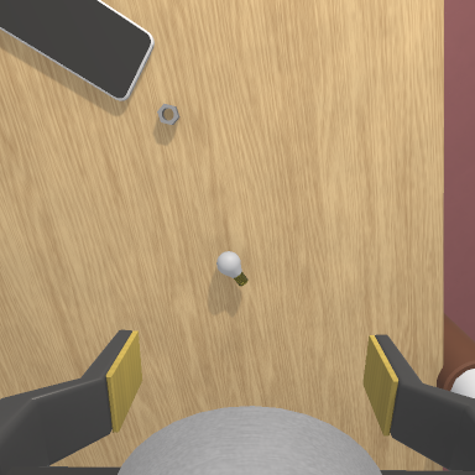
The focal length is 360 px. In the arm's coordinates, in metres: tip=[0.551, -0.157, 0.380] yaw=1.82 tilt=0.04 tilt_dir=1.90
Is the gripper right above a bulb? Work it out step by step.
Bulb: pixel (231, 267)
Going straight down, the gripper lands at: (246, 200)
Gap right in the image ≈ -0.016 m
Gap up in the image ≈ -0.072 m
Image right, in the arm's axes = (cos(yaw), sin(yaw)) = (cos(1.82), sin(1.82)) = (-0.247, 0.969)
Image up, in the arm's axes = (-sin(yaw), cos(yaw)) = (-0.969, -0.247)
Move = gap right × image right + gap up × image up = -0.016 × (-0.247, 0.969) + (-0.072) × (-0.969, -0.247) = (0.074, 0.002) m
Goal = tip + move = (0.551, -0.157) + (0.074, 0.002) = (0.625, -0.155) m
Distance to move = √(0.074² + 0.002²) = 0.074 m
Lined up (within 0.02 m)? 0.074 ≥ 0.02, so no
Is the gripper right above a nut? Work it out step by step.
Nut: pixel (162, 116)
Going straight down, the gripper lands at: (246, 200)
Gap right in the image ≈ -0.090 m
Gap up in the image ≈ 0.090 m
Image right, in the arm's axes = (cos(yaw), sin(yaw)) = (cos(1.82), sin(1.82)) = (-0.247, 0.969)
Image up, in the arm's axes = (-sin(yaw), cos(yaw)) = (-0.969, -0.247)
Move = gap right × image right + gap up × image up = -0.090 × (-0.247, 0.969) + 0.090 × (-0.969, -0.247) = (-0.065, -0.109) m
Goal = tip + move = (0.551, -0.157) + (-0.065, -0.109) = (0.486, -0.266) m
Distance to move = √((-0.065)² + (-0.109)²) = 0.127 m
Lined up (within 0.02 m)? 0.127 ≥ 0.02, so no
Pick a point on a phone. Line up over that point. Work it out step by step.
Phone: pixel (78, 38)
Going straight down, the gripper lands at: (246, 200)
Gap right in the image ≈ -0.168 m
Gap up in the image ≈ 0.159 m
Image right, in the arm's axes = (cos(yaw), sin(yaw)) = (cos(1.82), sin(1.82)) = (-0.247, 0.969)
Image up, in the arm's axes = (-sin(yaw), cos(yaw)) = (-0.969, -0.247)
Move = gap right × image right + gap up × image up = -0.168 × (-0.247, 0.969) + 0.159 × (-0.969, -0.247) = (-0.113, -0.202) m
Goal = tip + move = (0.551, -0.157) + (-0.113, -0.202) = (0.438, -0.359) m
Distance to move = √((-0.113)² + (-0.202)²) = 0.231 m
Already lined up (within 0.02 m)? 0.231 ≥ 0.02, so no
